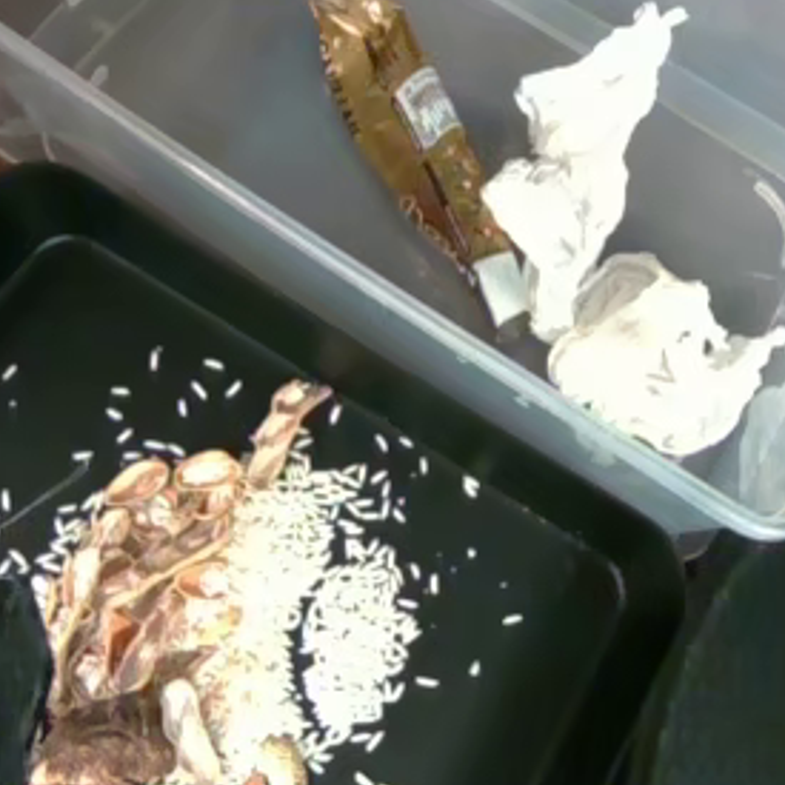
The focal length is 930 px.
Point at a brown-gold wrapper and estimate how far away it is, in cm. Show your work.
Position in the image: (398, 109)
Opposite edges: (377, 173), (464, 129)
Apparent size = √((464 - 377)² + (173 - 129)²) = 97 px
True size ≈ 3.8 cm
Distance = focal length × true size / apparent size = 930 × 3.8 / 97 = 36.4 cm
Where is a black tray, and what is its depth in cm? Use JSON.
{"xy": [49, 289], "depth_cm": 33.5}
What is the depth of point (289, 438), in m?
0.327
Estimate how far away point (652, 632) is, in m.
0.314
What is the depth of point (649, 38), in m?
0.356
